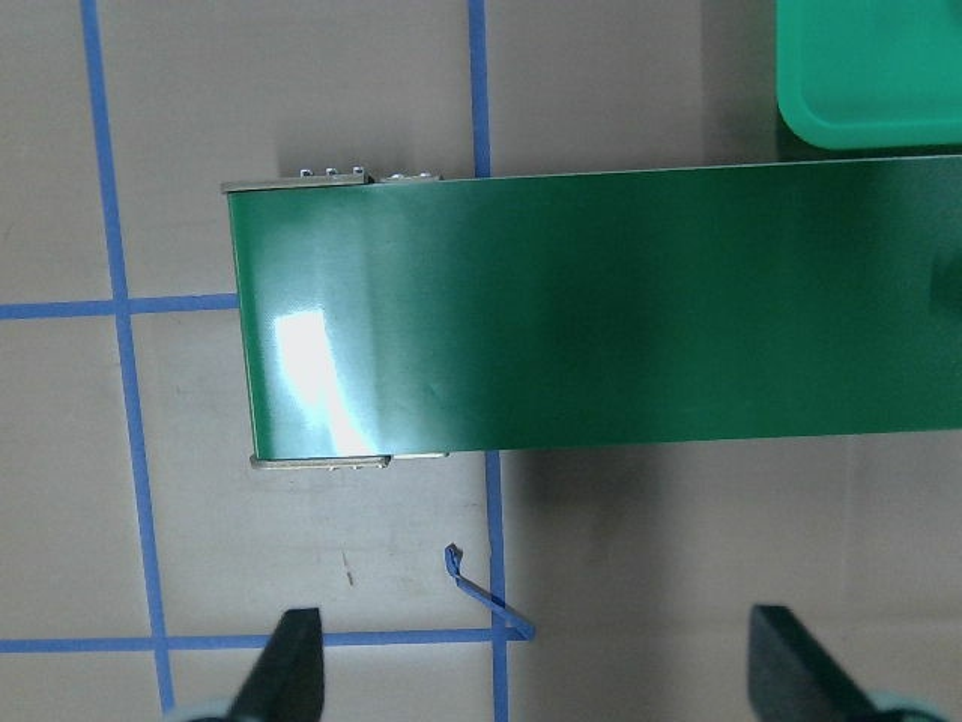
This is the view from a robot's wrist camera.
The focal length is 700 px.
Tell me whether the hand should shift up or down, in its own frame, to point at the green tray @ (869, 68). up
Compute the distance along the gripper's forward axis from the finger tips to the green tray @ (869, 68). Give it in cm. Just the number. 28.8
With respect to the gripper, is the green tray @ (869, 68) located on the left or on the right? right
